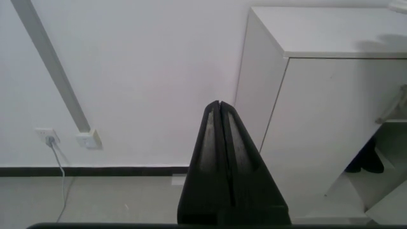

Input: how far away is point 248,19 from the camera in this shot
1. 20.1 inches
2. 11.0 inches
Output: 1
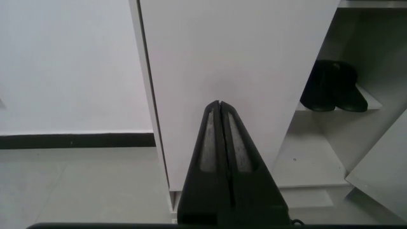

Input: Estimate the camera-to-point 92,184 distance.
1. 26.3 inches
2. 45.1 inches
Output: 1
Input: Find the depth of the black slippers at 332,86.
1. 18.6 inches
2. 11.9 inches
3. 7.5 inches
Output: 1
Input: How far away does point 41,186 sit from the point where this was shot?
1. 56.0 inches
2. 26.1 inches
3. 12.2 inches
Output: 2
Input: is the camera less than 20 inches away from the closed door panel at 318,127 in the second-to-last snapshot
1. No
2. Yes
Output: 2
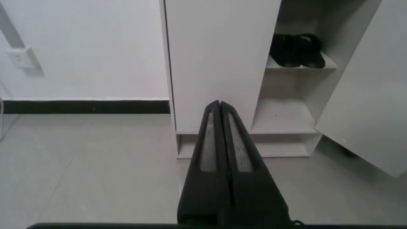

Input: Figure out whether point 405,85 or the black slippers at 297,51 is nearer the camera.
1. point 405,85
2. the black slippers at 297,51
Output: 1
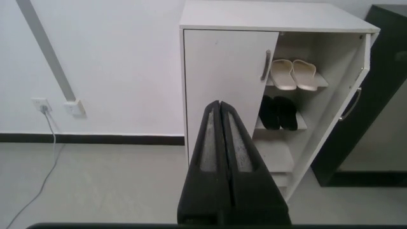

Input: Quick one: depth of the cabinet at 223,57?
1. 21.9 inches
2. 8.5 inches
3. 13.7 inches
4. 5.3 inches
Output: 1
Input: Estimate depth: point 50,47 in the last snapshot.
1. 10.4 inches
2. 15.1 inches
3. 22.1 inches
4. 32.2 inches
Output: 4
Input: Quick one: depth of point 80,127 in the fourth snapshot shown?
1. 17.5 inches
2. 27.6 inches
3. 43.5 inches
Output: 3
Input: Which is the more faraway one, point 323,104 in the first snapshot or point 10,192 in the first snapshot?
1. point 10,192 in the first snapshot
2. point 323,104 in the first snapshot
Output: 1
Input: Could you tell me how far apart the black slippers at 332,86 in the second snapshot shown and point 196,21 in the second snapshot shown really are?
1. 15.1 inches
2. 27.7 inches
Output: 1
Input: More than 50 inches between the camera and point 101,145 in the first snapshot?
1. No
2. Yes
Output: 1
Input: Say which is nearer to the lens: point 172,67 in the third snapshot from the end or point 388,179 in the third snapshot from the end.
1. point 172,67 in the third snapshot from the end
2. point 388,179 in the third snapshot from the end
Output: 1
